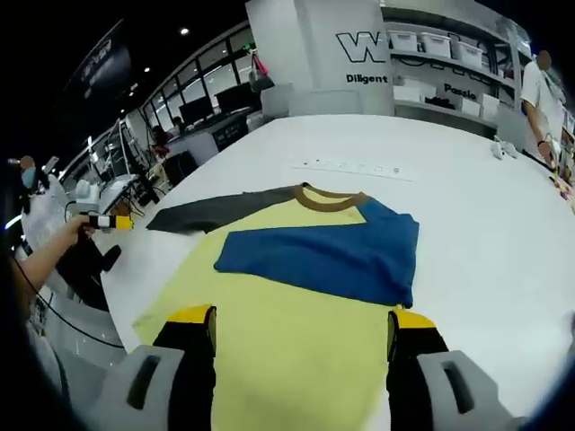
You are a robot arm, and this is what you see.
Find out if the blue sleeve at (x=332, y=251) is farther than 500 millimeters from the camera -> No
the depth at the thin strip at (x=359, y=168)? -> Somewhere near 412 millimeters.
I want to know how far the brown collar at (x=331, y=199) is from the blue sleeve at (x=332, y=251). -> About 123 millimeters, straight-line.
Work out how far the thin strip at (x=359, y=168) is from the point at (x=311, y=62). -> Straight line: 2323 millimeters.
